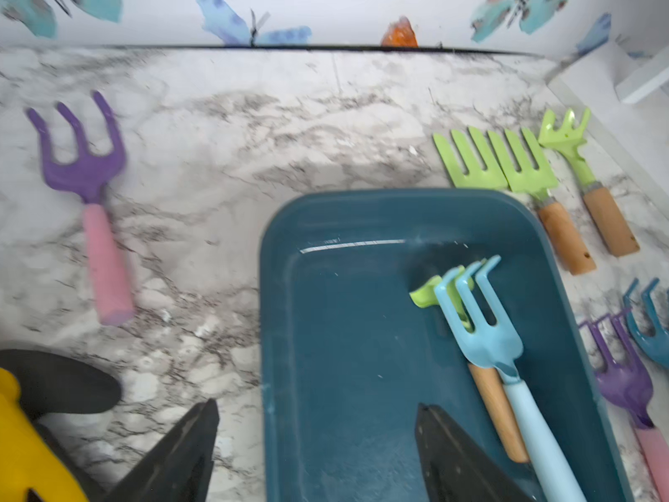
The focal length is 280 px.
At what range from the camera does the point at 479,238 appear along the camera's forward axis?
0.293m

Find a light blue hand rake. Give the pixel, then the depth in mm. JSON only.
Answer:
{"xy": [488, 344], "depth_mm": 265}

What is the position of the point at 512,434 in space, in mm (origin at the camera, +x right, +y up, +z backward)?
(151, -147, -250)

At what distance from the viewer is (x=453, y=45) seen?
431 mm

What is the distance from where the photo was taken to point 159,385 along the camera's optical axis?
22.2 cm

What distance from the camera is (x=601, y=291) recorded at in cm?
34.9

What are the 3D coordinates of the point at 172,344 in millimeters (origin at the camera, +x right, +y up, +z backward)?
(-141, -76, -232)

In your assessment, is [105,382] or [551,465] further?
[551,465]

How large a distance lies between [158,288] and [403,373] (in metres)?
0.236

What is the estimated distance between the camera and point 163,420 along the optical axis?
0.707 ft

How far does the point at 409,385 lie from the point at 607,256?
30.2cm

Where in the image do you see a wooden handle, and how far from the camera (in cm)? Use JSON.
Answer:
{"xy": [496, 413], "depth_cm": 25.8}

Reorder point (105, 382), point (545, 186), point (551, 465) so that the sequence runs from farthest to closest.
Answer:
1. point (545, 186)
2. point (551, 465)
3. point (105, 382)

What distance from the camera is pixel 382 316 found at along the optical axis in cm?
27.6

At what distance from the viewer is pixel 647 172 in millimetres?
401

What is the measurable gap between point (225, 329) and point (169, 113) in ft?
0.736

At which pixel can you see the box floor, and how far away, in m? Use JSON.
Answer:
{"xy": [343, 326], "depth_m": 0.264}

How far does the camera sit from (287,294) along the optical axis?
0.259m

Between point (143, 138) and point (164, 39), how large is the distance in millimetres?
133

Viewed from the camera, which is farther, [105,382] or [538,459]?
[538,459]
